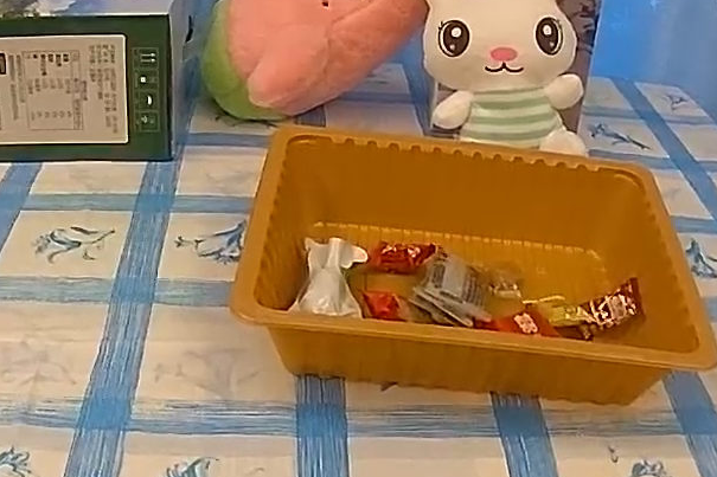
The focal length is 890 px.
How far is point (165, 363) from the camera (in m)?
0.53
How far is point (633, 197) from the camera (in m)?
0.61
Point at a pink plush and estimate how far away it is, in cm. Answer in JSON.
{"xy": [311, 38], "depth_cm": 71.7}
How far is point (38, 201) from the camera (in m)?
0.65
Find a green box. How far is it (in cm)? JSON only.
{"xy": [62, 62], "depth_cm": 64.9}
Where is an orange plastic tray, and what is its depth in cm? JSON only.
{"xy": [673, 251], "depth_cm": 54.5}
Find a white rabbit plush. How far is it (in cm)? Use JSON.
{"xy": [501, 62], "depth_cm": 66.3}
